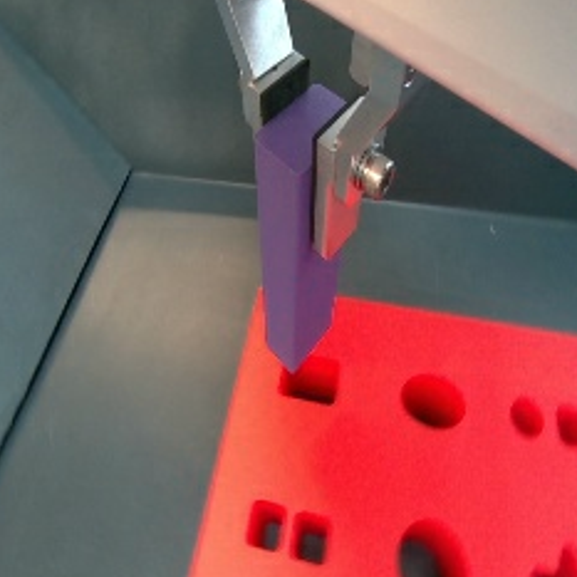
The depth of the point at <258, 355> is 25.6 cm.
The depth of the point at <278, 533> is 24.3 cm.
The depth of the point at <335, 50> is 31.6 cm.
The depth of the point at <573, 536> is 19.6 cm.
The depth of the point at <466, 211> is 35.8 cm.
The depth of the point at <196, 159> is 39.2 cm.
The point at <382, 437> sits 22.6 cm from the camera.
